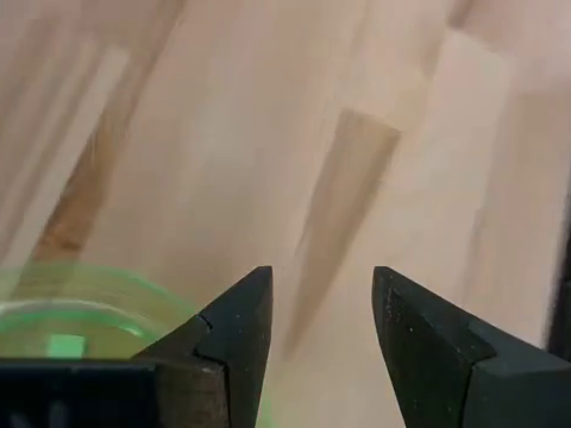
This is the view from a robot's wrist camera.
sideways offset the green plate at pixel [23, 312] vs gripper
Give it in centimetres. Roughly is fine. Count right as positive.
-11
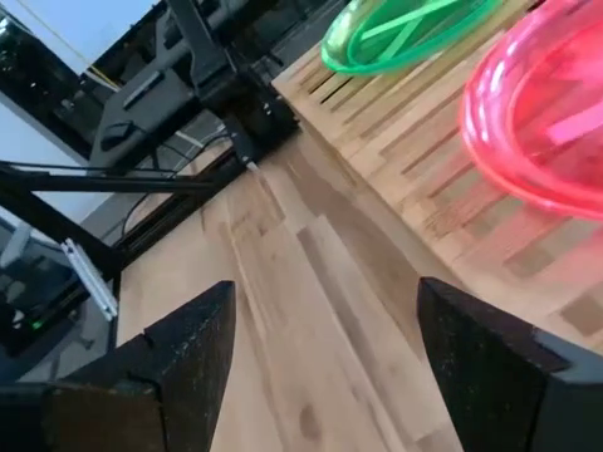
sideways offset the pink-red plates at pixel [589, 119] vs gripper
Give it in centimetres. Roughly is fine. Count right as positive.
+11
